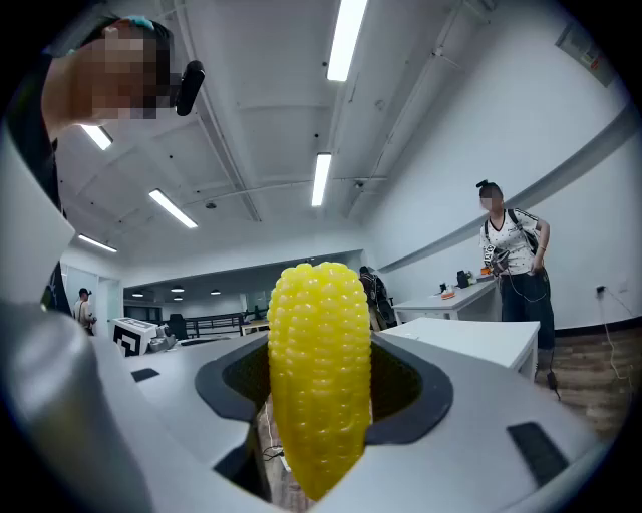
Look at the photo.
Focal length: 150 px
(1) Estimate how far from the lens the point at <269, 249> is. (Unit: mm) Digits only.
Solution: 3802
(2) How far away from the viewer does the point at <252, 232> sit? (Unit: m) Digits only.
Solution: 3.860
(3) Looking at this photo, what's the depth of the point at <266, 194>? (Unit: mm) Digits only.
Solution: 3136
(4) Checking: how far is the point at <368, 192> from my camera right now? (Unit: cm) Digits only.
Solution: 312.1
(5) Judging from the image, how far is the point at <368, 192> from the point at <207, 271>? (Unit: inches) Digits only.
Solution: 174.6
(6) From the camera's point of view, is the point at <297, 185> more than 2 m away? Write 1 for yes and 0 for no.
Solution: 1
